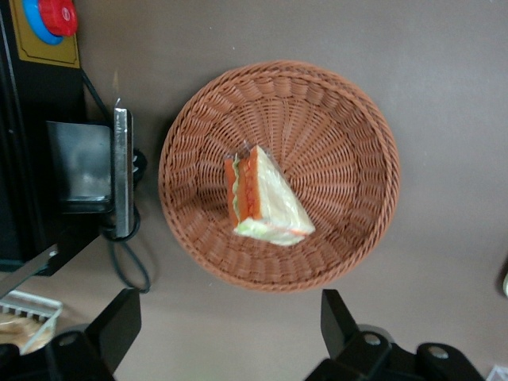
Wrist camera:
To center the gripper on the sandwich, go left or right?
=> right
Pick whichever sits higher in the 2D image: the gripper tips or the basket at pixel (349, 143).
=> the basket at pixel (349, 143)
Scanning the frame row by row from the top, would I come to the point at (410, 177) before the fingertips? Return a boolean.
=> true
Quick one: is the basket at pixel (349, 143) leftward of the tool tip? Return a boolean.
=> false
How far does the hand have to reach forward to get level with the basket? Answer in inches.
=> 9.7
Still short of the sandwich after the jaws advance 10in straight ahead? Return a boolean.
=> false
